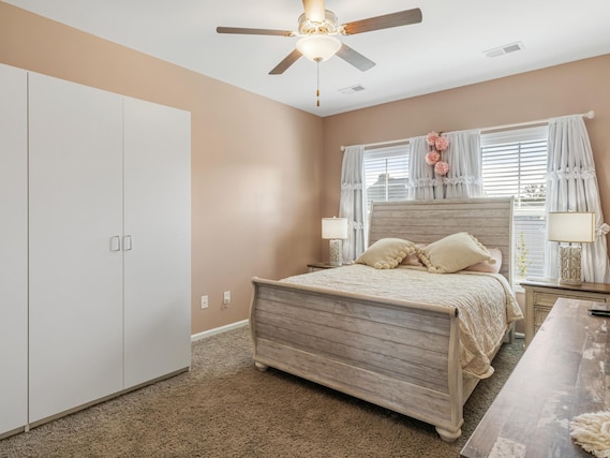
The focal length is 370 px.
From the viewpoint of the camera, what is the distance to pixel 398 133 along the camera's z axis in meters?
4.60

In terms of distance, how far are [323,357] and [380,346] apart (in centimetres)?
46

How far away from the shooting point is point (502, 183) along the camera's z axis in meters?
3.94

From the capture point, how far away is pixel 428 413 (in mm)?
2073

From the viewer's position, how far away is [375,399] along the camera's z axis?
89.3 inches

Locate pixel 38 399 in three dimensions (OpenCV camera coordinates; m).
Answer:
(-1.59, 1.01, 2.14)

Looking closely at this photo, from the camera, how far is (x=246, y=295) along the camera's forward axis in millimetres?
4261

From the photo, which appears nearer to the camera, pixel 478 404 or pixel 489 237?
pixel 478 404

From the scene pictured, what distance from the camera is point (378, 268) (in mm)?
3721

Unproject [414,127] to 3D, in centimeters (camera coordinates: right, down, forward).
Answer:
(131, -123, 447)

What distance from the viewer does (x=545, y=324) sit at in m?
1.57

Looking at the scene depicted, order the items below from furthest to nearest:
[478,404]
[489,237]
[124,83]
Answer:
[489,237], [124,83], [478,404]

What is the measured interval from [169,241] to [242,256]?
1.45 meters

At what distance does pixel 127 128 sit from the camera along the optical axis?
2.54 meters

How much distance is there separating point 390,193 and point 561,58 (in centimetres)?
213

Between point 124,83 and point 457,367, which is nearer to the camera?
point 457,367

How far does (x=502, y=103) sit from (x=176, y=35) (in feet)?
10.6

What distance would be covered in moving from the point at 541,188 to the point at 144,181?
370 cm

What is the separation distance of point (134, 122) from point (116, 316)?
1.37 m

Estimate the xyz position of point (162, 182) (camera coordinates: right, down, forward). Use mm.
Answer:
(-1085, -349, 2764)

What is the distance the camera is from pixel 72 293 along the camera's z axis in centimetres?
229

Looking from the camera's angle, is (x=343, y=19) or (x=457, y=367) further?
(x=343, y=19)

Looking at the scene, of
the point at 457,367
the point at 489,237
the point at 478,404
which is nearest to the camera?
the point at 457,367
